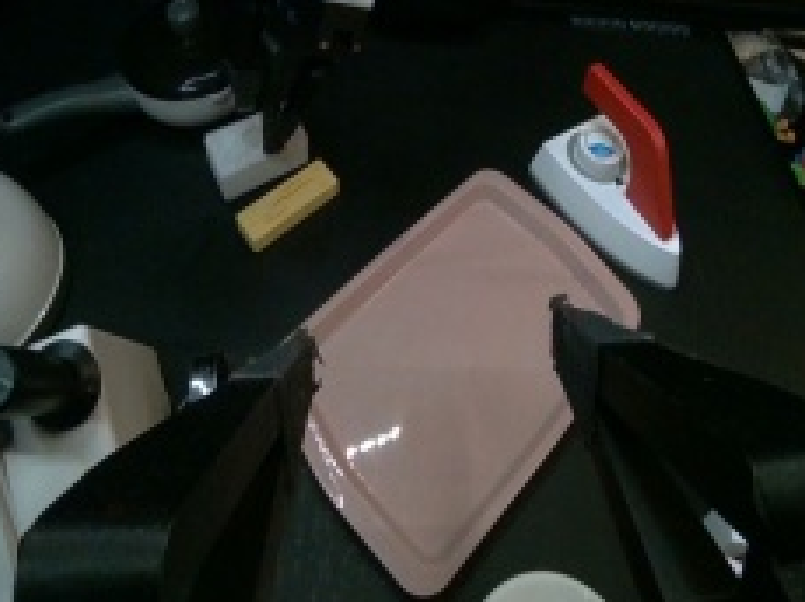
Give a pixel on the pink board, and its distance along the optical axis in cm. Don't guess: give 'can't see it' if it isn't shown. -> (467, 295), 39.0 cm
